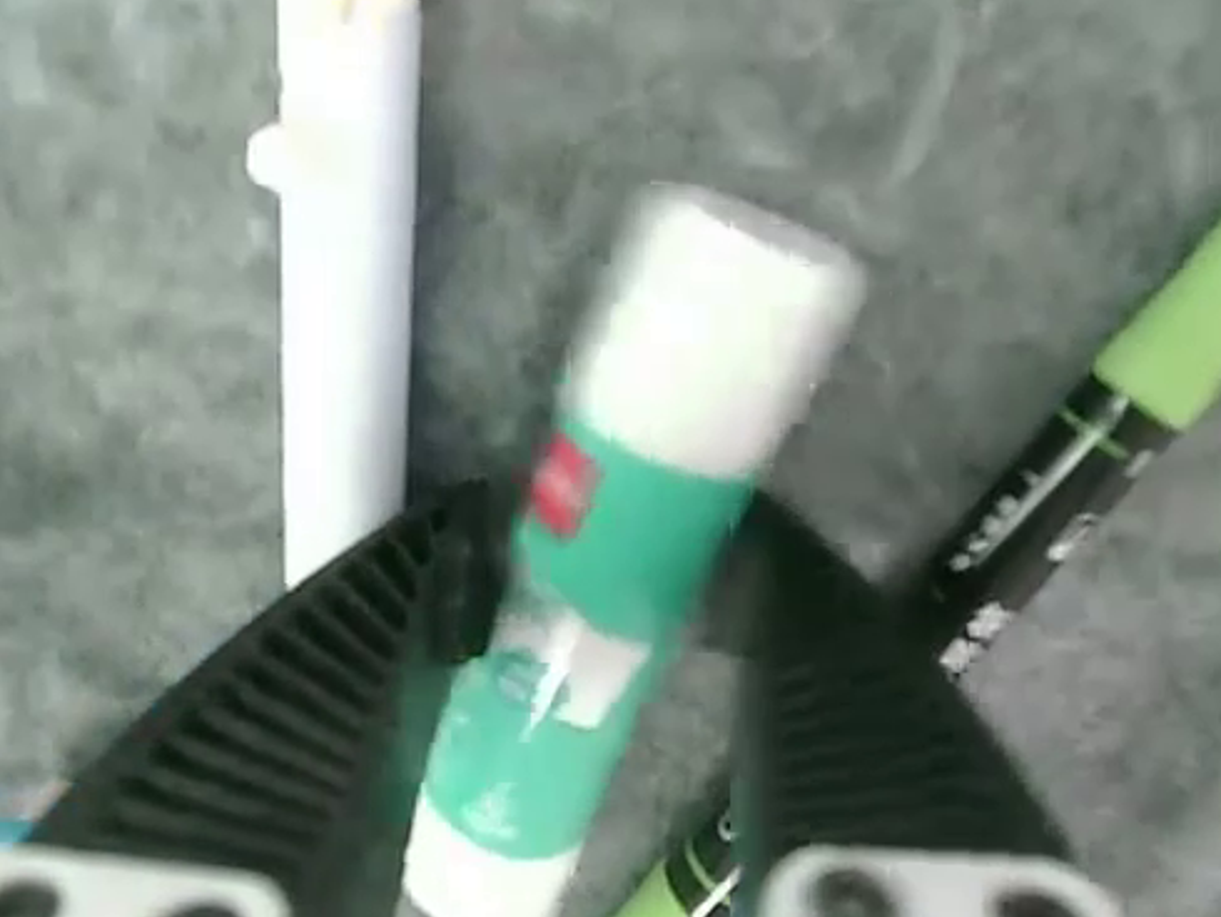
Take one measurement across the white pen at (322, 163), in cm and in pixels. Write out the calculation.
Physical span ≈ 1.6 cm
Edges: (249, 161), (414, 167)
Span in the image = √((414 - 249)² + (167 - 161)²) = 165 px
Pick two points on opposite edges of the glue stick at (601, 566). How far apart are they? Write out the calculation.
Physical span ≈ 2.1 cm
Edges: (513, 522), (689, 610)
Span in the image = √((689 - 513)² + (610 - 522)²) = 197 px
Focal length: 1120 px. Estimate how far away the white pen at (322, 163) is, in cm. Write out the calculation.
Depth = focal length · physical span / span in the image = 1120 · 1.6 / 165 = 10.9 cm
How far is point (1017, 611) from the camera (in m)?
0.123
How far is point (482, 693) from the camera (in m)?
0.124
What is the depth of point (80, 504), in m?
0.127
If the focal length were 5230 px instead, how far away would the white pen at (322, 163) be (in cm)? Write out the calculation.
Depth = focal length · physical span / span in the image = 5230 · 1.6 / 165 = 50.7 cm
